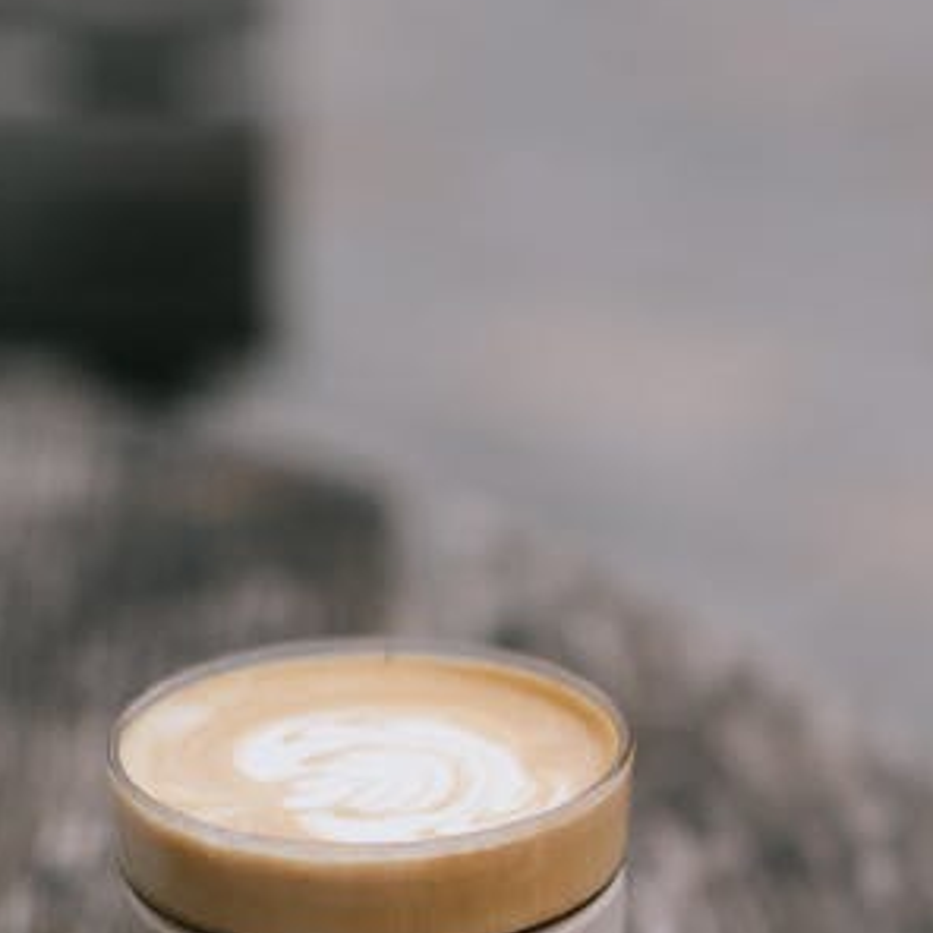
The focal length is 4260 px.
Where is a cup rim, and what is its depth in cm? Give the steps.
Position in the image: (373, 849)
Opposite edges: (108, 767), (631, 748)
Size in pixels = √((631 - 108)² + (767 - 748)²) = 523 px
Actual size ≈ 8.4 cm
Depth = focal length · actual size / size in pixels = 4260 · 8.4 / 523 = 68.4 cm
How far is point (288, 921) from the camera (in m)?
0.670
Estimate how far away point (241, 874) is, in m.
0.670
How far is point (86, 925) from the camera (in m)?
0.876
